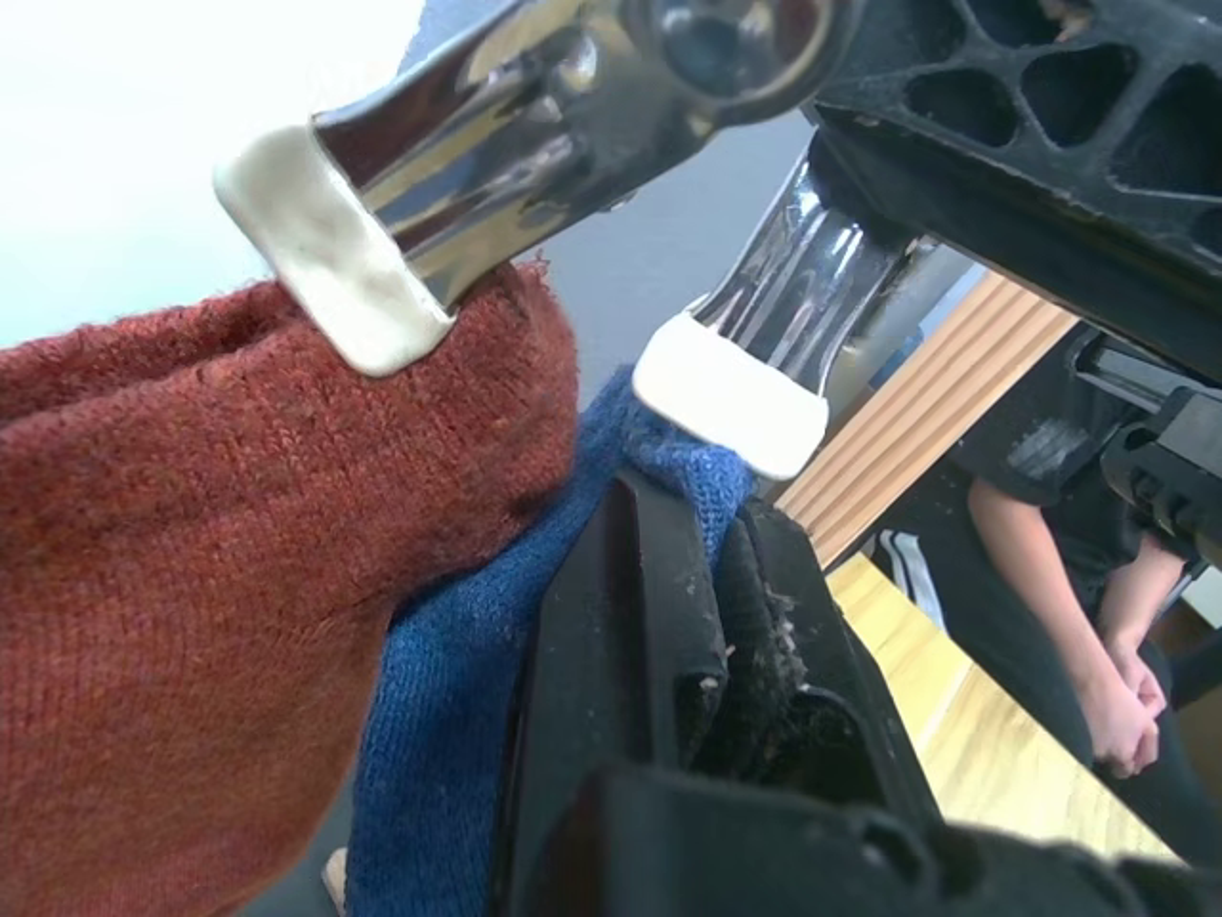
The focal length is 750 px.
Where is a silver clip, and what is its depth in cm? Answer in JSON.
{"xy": [736, 383], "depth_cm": 8.3}
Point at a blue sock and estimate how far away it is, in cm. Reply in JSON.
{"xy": [449, 747], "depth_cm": 8.3}
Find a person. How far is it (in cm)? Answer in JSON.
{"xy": [1079, 554], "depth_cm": 98.4}
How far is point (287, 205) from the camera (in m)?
0.062
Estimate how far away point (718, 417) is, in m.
0.082
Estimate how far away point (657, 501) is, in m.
0.078
